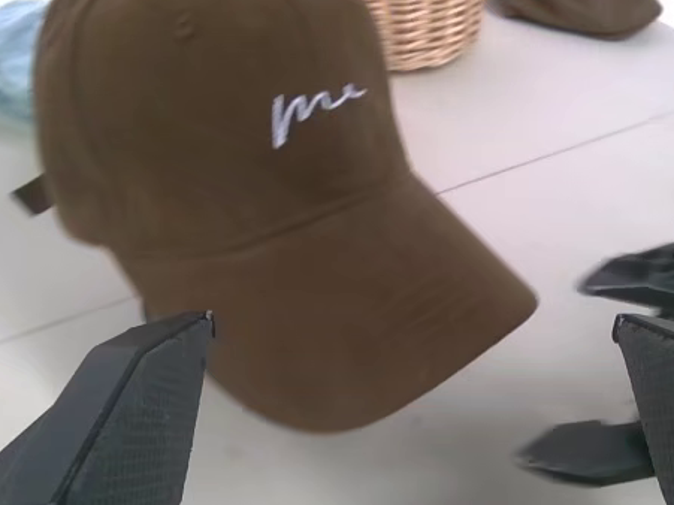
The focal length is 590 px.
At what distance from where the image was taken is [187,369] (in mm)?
92

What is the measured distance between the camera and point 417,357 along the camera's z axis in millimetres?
214

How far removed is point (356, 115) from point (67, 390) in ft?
0.606

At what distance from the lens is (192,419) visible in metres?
0.094

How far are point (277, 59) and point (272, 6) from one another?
19 mm

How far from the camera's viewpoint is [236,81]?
8.43 inches

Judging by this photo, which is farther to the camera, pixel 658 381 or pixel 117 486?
pixel 658 381

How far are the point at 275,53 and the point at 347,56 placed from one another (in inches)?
1.23

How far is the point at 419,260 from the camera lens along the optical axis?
0.236 metres

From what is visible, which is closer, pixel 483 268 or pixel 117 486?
pixel 117 486

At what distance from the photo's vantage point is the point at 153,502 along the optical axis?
0.075 metres

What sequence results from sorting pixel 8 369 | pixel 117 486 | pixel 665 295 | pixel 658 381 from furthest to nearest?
1. pixel 8 369
2. pixel 665 295
3. pixel 658 381
4. pixel 117 486

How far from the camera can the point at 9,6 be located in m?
0.520

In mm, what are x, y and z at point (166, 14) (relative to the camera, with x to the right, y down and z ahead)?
(-59, -82, 210)

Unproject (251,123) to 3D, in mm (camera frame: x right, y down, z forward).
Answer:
(-31, -47, 218)

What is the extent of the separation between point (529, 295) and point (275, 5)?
0.151 meters

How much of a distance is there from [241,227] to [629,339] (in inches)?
6.23

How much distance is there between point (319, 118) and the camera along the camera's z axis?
0.746 feet

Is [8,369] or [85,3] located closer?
[85,3]

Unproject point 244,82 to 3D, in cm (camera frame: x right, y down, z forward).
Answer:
(-3.3, -6.0, 21.5)

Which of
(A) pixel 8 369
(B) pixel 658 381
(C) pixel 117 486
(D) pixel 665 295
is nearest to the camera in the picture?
(C) pixel 117 486

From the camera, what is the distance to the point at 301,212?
23.3cm
